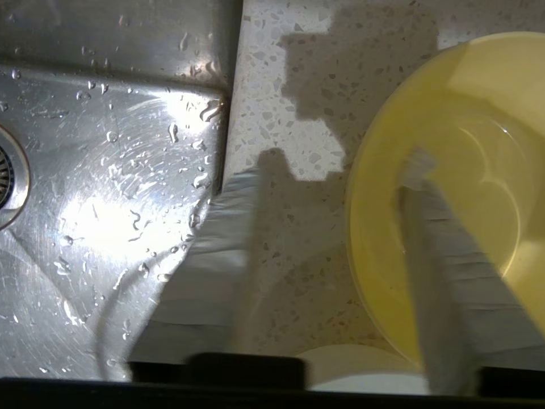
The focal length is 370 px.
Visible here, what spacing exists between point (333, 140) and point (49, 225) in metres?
0.32

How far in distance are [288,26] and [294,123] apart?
1.61 inches

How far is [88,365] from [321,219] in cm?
33.6

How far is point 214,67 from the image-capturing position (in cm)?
35.7

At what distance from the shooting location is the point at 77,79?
35.5 cm

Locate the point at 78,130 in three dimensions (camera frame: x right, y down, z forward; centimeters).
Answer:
(-18.5, -7.0, 36.1)

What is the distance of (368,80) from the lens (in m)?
0.16

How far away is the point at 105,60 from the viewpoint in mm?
354

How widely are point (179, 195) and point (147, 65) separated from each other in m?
0.13

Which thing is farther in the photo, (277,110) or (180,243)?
(180,243)

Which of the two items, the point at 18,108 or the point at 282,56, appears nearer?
the point at 282,56

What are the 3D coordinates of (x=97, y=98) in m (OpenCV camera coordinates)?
(-0.166, -0.101, 0.358)

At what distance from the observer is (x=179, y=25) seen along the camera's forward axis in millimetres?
351

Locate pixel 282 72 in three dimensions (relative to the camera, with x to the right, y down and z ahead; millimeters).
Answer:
(4, -57, 158)

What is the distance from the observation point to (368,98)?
16.2cm

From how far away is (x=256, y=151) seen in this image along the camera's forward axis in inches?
6.30

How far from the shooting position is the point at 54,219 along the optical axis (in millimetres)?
369

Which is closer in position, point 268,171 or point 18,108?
point 268,171

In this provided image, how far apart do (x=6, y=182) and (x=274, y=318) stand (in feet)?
1.09

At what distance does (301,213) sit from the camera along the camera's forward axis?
0.537 feet

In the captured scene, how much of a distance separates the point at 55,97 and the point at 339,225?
0.32m
